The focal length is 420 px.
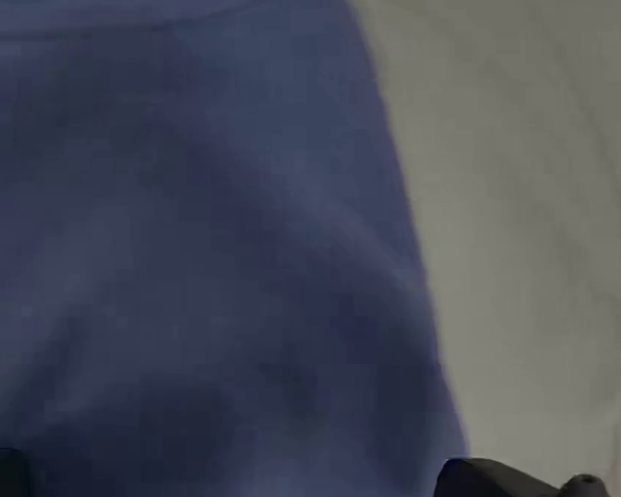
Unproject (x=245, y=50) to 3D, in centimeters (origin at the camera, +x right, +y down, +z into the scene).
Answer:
(-2.3, -7.9, 15.5)

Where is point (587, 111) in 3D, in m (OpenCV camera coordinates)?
(0.204, -0.098, 0.258)

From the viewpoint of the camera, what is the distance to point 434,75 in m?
0.19

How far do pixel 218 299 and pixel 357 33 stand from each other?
0.465ft

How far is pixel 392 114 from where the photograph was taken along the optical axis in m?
0.17

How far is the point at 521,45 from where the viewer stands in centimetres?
24.8

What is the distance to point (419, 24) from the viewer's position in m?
0.21

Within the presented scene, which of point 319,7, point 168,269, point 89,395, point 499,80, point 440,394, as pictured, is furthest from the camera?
point 499,80

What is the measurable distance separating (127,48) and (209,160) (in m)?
0.06

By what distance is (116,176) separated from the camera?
0.12m

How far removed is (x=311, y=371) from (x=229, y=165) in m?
0.07

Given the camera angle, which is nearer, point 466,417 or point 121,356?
point 121,356

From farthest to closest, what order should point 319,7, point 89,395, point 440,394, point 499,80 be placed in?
point 499,80
point 319,7
point 440,394
point 89,395

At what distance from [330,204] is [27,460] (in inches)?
4.89

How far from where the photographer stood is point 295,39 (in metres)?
0.17

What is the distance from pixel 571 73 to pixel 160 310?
0.33 m

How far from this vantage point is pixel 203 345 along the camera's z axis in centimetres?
11.7

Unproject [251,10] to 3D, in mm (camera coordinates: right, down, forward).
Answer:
(-22, -104, 164)

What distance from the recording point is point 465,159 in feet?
0.60

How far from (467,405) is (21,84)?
0.20m

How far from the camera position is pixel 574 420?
16.6cm

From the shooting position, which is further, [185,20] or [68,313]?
[185,20]
